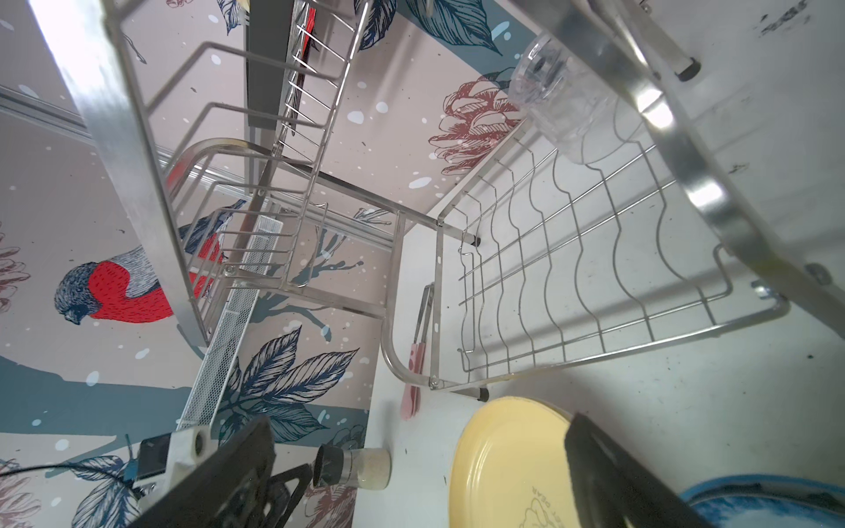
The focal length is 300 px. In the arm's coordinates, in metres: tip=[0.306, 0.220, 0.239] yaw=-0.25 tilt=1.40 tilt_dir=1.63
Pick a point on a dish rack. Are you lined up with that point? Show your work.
Dish rack: at (679, 178)
Where the gripper would land if it went straight down: (738, 485)
Error right in the image ≈ 0.085 m (measured parallel to the ground, though from here the point appears left of the landing spot)
Error up in the image ≈ 0.078 m
Image right, in the arm's axes = (cos(yaw), sin(yaw)) = (cos(-0.25), sin(-0.25)) = (0.969, -0.247)
Image up, in the arm's axes = (-sin(yaw), cos(yaw)) = (0.247, 0.969)
Move = error right × image right + error up × image up = 0.085 × (0.969, -0.247) + 0.078 × (0.247, 0.969) = (0.102, 0.055) m
Target = tip + move = (0.306, 0.220) + (0.102, 0.055) = (0.408, 0.275) m
Length of the move = √(0.102² + 0.055²) = 0.116 m
Lined up (within 0.02 m)? 0.116 ≥ 0.02, so no
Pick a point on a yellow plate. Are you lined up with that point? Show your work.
Yellow plate: at (512, 482)
Where the gripper would land if it went straight down: (738, 485)
Error right in the image ≈ -0.163 m
Error up in the image ≈ 0.020 m
Image right, in the arm's axes = (cos(yaw), sin(yaw)) = (cos(-0.25), sin(-0.25)) = (0.969, -0.247)
Image up, in the arm's axes = (-sin(yaw), cos(yaw)) = (0.247, 0.969)
Move = error right × image right + error up × image up = -0.163 × (0.969, -0.247) + 0.020 × (0.247, 0.969) = (-0.153, 0.060) m
Target = tip + move = (0.306, 0.220) + (-0.153, 0.060) = (0.153, 0.280) m
Length of the move = √((-0.153)² + 0.060²) = 0.164 m
Lined up (within 0.02 m)? 0.164 ≥ 0.02, so no
